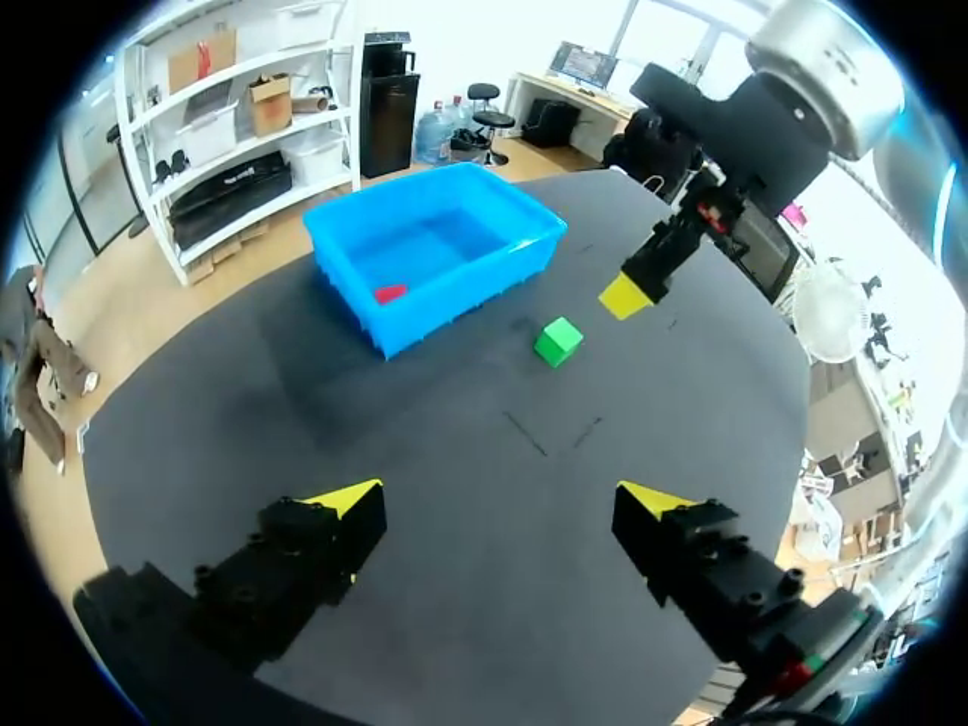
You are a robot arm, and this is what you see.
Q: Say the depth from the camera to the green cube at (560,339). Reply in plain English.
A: Along the camera's viewing axis, the green cube at (560,339) is 28.2 cm out.
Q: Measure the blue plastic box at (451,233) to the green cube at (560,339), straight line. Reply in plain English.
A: distance from the blue plastic box at (451,233) to the green cube at (560,339) is roughly 19.7 cm
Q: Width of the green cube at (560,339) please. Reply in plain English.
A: The real width of the green cube at (560,339) is roughly 4.1 cm.
